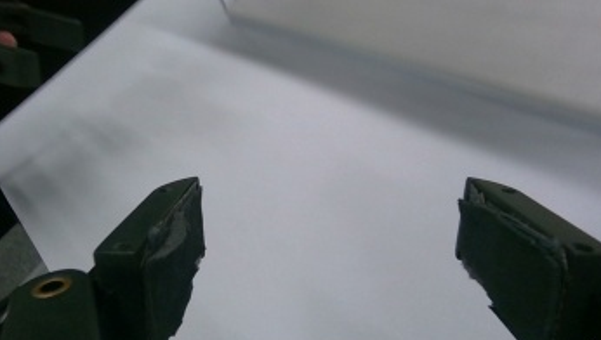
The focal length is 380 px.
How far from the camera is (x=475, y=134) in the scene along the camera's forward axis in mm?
257

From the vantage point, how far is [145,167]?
354 millimetres

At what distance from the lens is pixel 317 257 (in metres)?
0.249

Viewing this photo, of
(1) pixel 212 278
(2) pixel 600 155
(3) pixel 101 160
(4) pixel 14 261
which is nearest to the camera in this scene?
(2) pixel 600 155

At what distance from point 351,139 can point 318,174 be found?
0.123ft

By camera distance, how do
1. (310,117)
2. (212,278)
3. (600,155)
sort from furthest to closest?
1. (310,117)
2. (212,278)
3. (600,155)

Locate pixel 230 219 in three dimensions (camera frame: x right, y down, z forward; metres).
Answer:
(-0.054, 0.038, 0.290)

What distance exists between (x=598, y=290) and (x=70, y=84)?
57.0cm

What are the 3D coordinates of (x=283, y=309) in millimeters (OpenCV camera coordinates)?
(-10, 89, 238)

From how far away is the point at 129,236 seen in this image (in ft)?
0.232

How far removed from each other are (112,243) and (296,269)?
7.53 inches

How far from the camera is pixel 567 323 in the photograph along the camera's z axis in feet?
0.224

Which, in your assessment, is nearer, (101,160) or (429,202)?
(429,202)

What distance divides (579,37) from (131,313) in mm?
307

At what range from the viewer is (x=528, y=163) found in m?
0.234

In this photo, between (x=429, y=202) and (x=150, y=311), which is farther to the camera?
(x=429, y=202)

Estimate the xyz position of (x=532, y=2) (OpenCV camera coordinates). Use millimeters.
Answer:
(171, -124, 281)

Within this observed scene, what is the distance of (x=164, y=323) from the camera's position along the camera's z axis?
7.2 centimetres

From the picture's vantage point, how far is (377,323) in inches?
8.45

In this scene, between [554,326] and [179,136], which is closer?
[554,326]

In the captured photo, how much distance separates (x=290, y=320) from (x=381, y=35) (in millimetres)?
234

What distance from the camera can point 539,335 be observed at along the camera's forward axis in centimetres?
7.2

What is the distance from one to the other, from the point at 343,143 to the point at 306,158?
0.031m
